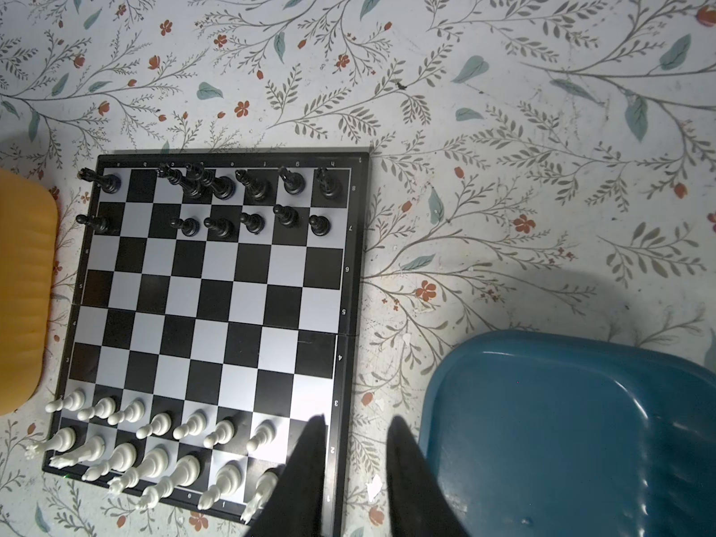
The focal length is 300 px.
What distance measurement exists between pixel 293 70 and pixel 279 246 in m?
0.169

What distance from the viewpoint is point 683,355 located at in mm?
209

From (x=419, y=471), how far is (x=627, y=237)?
0.249 meters

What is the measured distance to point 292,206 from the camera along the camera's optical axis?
258mm

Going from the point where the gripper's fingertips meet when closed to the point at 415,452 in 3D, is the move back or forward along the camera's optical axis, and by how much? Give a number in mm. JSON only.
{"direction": "back", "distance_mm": 19}

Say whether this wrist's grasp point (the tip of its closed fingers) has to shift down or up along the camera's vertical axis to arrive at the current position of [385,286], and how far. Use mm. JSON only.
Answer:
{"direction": "up", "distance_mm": 35}

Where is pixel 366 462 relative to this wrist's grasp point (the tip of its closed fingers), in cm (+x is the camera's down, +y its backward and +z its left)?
(9.4, -14.5, -0.8)

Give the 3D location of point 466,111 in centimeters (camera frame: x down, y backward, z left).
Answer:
(-12.6, -25.5, -9.2)

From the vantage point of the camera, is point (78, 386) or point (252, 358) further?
point (78, 386)

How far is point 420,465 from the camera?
2.81 inches

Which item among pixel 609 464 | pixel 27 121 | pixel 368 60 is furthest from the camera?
pixel 27 121

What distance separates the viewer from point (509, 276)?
0.772 feet

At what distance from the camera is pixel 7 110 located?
1.177 ft

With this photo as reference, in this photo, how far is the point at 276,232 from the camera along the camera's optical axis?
0.258 metres

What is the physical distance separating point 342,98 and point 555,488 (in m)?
0.336

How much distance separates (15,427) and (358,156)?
16.80 inches

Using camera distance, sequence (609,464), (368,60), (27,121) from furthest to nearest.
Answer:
(27,121)
(368,60)
(609,464)

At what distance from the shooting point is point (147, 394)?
0.264m

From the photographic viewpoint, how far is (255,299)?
0.837ft

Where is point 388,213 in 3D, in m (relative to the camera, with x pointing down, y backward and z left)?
(-0.045, -0.259, -0.026)

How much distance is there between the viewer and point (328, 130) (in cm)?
27.7

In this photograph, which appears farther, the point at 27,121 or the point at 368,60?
the point at 27,121

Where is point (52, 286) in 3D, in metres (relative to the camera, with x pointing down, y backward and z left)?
(0.017, -0.317, 0.324)

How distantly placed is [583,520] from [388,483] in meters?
0.220

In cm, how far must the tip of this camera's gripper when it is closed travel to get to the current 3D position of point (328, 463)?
16.2

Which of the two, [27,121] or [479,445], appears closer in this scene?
[479,445]

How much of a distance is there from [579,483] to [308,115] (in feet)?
1.138
